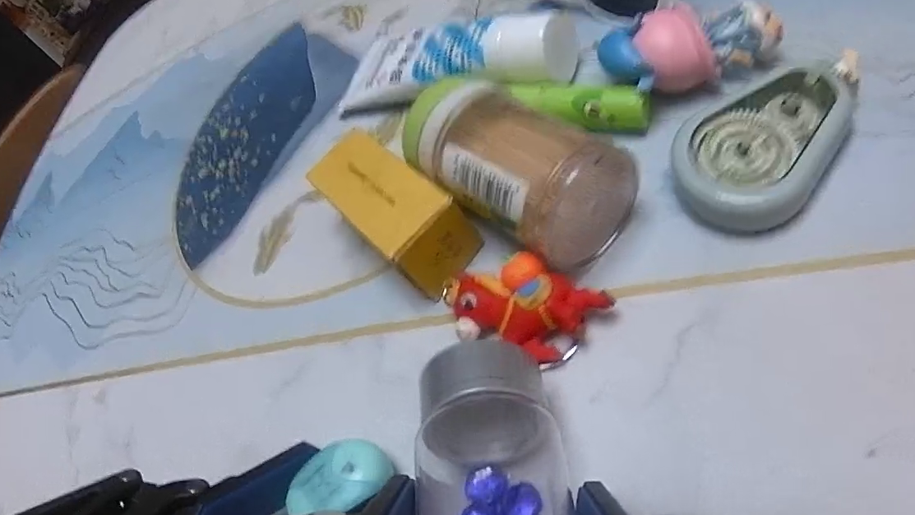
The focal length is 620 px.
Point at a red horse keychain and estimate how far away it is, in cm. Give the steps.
Location: (523, 305)
Edges: (457, 275), (579, 338)
Apparent span = sqrt((579 - 457)**2 + (338 - 275)**2) = 137 px
Actual span ~ 4.8 cm
Depth = focal length * actual span / apparent span = 620 * 4.8 / 137 = 21.7 cm
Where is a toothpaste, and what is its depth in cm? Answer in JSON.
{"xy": [510, 45], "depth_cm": 22.9}
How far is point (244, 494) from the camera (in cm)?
18.0
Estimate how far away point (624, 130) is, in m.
0.227
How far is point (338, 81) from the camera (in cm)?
31.1
